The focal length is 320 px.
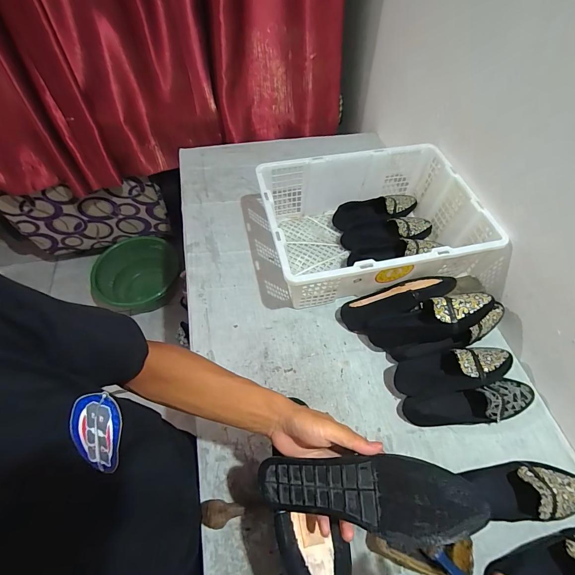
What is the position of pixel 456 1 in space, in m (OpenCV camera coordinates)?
(0.496, -0.838, 0.926)

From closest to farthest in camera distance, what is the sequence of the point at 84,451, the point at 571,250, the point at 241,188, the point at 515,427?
the point at 84,451
the point at 571,250
the point at 515,427
the point at 241,188

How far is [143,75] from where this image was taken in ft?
3.407

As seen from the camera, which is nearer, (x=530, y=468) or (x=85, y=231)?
(x=530, y=468)

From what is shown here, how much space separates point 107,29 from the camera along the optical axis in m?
0.889

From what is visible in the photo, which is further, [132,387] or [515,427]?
[515,427]

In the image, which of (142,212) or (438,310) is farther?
(142,212)

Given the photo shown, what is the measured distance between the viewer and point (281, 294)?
75.1 centimetres

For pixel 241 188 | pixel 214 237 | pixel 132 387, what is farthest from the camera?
pixel 241 188

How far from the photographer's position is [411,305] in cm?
65.9

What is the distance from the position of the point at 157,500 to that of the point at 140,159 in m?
1.178

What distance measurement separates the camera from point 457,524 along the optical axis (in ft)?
0.999

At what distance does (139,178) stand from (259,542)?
1.233 m

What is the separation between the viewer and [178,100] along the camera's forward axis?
1.089 meters

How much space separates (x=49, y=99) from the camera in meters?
0.929

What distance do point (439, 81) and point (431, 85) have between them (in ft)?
0.099

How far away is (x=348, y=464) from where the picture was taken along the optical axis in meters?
0.343

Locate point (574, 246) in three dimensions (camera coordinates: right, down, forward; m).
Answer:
(0.485, -0.070, 0.535)

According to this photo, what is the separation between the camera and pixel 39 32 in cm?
83.4

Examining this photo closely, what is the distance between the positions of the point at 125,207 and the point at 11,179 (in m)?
0.377

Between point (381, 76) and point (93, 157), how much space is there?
113.5 cm

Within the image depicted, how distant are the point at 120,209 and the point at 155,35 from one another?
66.3 cm

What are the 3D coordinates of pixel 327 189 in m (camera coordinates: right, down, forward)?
(0.111, -0.267, 0.863)
